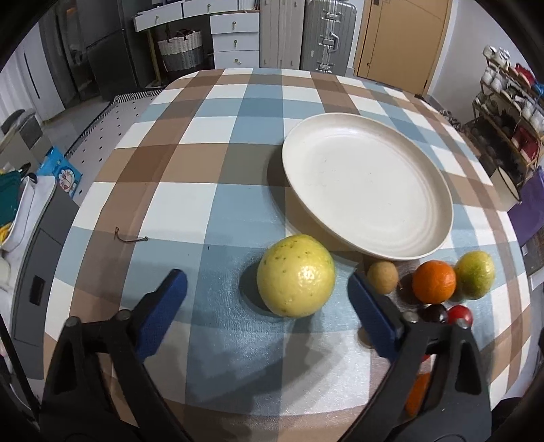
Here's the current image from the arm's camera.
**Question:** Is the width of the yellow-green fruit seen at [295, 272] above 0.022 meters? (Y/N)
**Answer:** Y.

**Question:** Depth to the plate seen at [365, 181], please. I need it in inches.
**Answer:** 7.9

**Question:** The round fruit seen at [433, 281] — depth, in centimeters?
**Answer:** 11.1

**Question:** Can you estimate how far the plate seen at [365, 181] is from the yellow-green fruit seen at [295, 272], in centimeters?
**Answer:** 14.6

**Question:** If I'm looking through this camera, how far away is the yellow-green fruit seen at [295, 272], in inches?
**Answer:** 4.2

